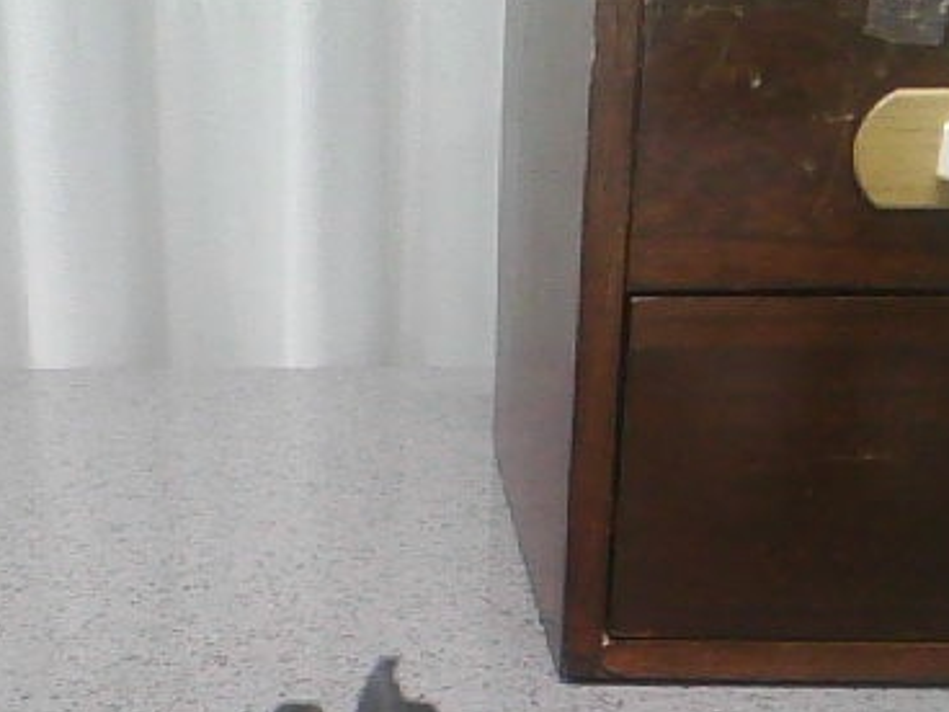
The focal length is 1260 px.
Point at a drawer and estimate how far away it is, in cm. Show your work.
Location: (888, 470)
Edges: (894, 297), (894, 641)
Size in pixels = 641 - 297 = 344 px
Actual size ≈ 9.9 cm
Distance from the camera = focal length · actual size / size in pixels = 1260 · 9.9 / 344 = 36.3 cm
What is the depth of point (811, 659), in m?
0.368
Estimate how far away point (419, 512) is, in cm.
52.6
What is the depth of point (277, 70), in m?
0.724
